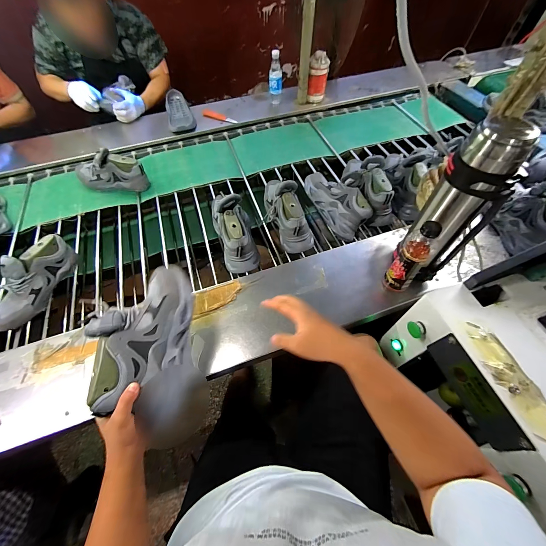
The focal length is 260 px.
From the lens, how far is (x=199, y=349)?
25.98 inches

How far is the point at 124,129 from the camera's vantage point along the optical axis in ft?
4.027

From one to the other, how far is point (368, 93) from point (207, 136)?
2.821ft

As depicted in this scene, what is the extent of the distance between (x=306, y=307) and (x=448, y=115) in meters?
1.461

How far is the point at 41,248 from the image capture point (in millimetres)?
731

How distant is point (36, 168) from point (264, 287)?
1.123 m

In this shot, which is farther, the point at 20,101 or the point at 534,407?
the point at 20,101

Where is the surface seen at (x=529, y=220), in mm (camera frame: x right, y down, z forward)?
(747, -154, 762)

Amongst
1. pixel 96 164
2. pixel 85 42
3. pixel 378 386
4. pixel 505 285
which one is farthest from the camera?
pixel 85 42

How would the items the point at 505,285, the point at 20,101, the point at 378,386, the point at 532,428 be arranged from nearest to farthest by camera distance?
the point at 378,386
the point at 532,428
the point at 505,285
the point at 20,101

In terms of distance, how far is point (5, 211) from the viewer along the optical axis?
916 mm

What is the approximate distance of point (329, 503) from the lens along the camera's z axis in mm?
377

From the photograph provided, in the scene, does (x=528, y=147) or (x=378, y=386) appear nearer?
(x=378, y=386)

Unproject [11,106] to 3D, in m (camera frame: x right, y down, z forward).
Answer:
(-1.183, -0.755, 1.182)

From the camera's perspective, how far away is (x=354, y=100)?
132.8 cm

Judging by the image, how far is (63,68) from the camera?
3.923ft

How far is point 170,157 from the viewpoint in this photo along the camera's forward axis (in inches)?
43.79

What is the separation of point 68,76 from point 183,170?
0.795 m

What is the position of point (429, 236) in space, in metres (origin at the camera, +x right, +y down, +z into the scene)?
(0.345, -0.080, 0.577)

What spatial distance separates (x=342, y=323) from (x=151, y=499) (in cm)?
106.6

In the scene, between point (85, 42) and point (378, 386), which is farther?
point (85, 42)

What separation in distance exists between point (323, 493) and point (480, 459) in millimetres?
226

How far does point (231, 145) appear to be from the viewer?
117.6 cm
